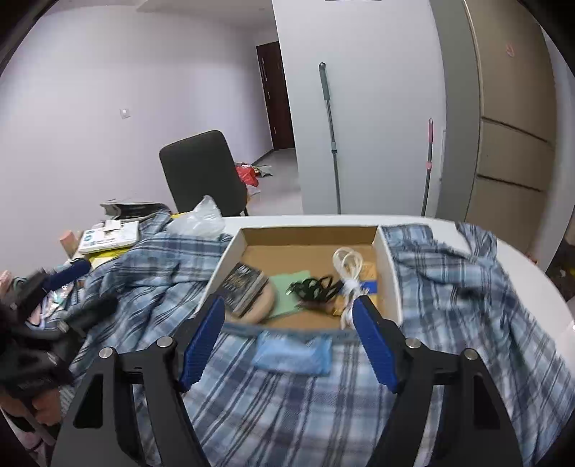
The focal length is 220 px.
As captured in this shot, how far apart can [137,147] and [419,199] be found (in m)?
2.188

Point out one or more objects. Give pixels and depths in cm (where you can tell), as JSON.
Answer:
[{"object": "black cord", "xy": [316, 287]}, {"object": "green sheet", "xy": [287, 291], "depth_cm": 30.3}, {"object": "plaid shirt", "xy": [287, 402], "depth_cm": 18.5}, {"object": "white table", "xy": [532, 273]}, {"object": "white cable", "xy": [346, 266]}, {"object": "cardboard box", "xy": [234, 251], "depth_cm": 35.8}]

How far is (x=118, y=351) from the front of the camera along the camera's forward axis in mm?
228

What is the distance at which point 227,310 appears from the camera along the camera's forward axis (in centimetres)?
25.1

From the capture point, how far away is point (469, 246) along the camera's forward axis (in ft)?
1.057

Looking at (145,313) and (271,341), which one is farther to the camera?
(145,313)

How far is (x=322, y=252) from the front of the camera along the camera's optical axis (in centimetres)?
36.2

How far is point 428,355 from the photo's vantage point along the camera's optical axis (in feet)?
0.205

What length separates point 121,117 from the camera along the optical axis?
1.182m

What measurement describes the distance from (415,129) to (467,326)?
1.226m

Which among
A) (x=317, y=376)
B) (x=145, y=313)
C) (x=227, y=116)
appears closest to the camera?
(x=317, y=376)

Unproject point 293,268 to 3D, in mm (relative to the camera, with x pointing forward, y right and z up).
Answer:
(345, 10, -45)

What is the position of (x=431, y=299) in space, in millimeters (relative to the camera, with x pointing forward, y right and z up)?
(251, 201, -83)

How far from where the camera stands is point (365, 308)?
0.101 m

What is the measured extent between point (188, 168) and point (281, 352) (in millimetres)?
1013

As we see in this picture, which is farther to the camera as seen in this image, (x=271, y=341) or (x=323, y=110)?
(x=323, y=110)

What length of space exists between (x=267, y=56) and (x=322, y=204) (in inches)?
133.67

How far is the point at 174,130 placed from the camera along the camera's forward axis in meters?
1.773
